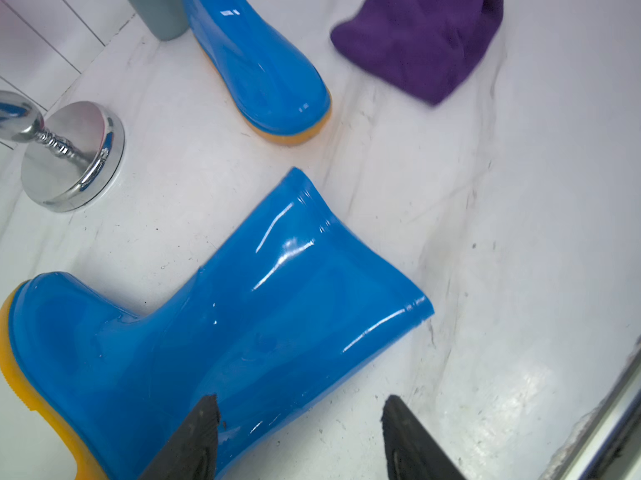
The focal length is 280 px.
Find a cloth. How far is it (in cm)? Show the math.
Position in the image: (419, 43)
Edge pixels: (340, 52), (484, 52)
Apparent size = 484 - 340 = 144 px
Real size ≈ 13.3 cm
Depth = focal length · real size / apparent size = 280 · 13.3 / 144 = 25.9 cm
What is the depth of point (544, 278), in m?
0.202
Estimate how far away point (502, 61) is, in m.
0.250
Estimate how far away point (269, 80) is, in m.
0.258
